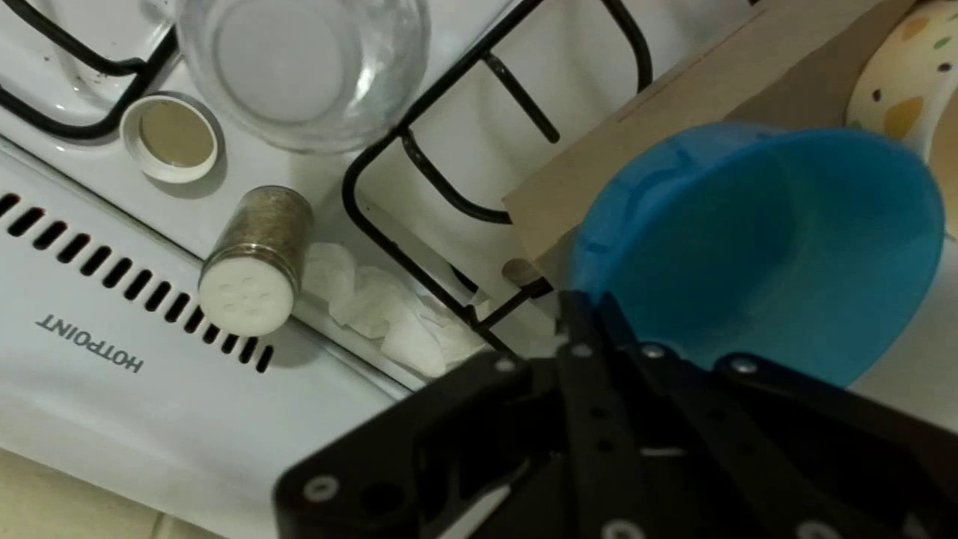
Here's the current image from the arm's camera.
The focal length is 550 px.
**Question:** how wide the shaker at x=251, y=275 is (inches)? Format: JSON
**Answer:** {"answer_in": 1.5}

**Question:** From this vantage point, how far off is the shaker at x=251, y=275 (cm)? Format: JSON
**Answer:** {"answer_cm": 23.6}

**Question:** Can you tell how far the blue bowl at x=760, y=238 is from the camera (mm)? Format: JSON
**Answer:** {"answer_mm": 207}

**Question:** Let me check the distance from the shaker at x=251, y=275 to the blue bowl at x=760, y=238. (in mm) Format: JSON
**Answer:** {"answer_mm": 206}

